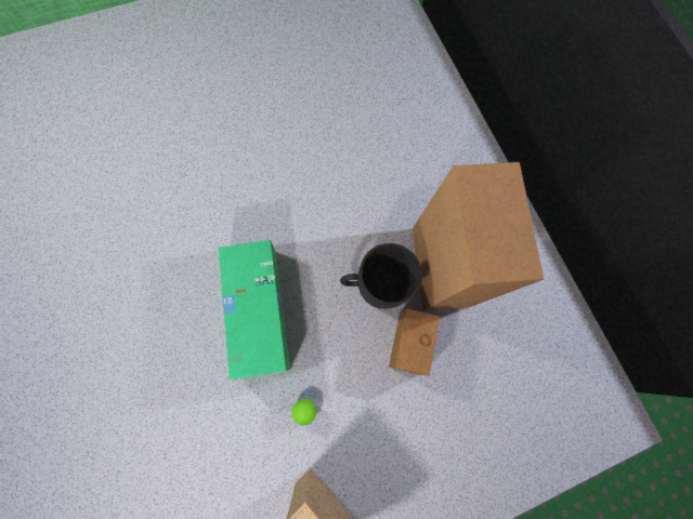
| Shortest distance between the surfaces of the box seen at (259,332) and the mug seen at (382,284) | 0.102 m |
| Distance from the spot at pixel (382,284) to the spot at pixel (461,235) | 0.244 m |
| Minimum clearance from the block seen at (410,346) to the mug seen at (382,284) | 0.009 m |
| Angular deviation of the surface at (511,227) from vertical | 90° |
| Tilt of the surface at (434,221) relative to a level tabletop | 90° |
